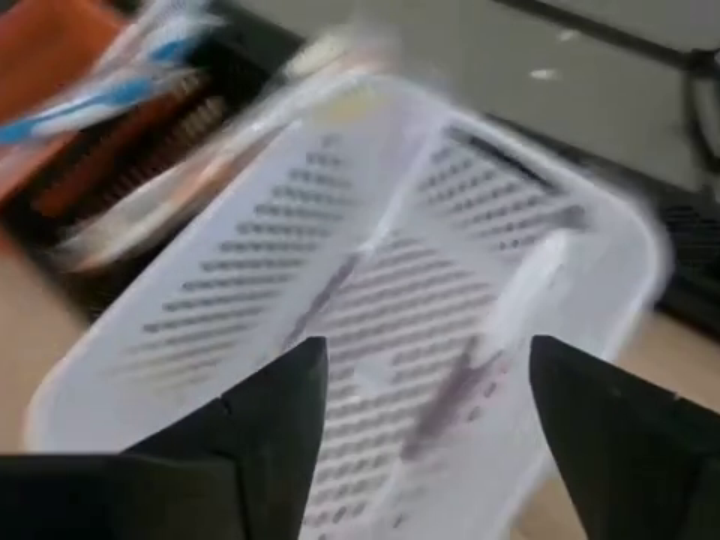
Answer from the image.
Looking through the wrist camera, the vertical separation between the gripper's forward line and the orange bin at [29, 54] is 3 inches up.
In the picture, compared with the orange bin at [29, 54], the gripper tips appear lower.
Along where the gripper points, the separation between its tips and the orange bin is 9 inches.
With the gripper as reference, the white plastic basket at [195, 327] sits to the left.
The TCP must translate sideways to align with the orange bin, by 9 inches to the left.
